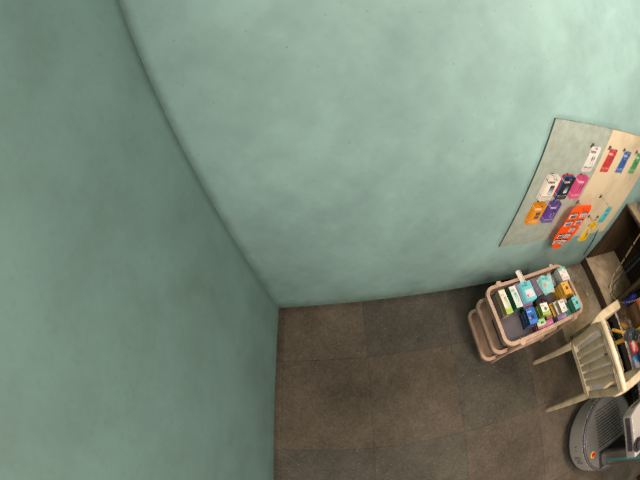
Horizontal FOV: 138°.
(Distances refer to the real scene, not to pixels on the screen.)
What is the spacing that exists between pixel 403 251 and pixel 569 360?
1.658m

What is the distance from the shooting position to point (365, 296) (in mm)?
1838

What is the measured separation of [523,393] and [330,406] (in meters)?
1.332

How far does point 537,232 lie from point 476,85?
1137 mm

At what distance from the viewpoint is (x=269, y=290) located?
5.722 feet

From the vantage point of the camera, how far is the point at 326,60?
26.36 inches

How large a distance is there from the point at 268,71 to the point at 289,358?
167.2 cm

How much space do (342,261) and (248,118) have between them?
931mm

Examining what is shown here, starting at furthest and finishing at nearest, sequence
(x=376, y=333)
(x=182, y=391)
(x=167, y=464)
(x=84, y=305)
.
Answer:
(x=376, y=333)
(x=182, y=391)
(x=167, y=464)
(x=84, y=305)

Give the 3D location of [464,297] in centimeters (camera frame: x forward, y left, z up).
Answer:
(176.0, -108.0, -43.0)

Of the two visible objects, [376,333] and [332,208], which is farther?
[376,333]

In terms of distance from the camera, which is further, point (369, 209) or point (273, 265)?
point (273, 265)

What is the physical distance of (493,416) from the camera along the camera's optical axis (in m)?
1.190

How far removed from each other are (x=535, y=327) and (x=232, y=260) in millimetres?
1726

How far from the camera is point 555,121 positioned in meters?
0.724

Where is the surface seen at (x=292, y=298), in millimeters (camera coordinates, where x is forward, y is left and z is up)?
(1839, 194, -412)

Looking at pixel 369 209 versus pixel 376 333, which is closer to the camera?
pixel 369 209

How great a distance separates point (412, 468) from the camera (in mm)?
1112

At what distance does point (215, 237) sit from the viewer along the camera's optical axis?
3.663ft

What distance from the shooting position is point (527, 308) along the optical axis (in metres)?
1.191

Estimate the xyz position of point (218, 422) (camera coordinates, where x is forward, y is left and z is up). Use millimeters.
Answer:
(845, 409, -736)

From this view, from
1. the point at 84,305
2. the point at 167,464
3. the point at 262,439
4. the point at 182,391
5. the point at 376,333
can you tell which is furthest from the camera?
the point at 376,333

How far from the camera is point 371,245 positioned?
1.376 metres
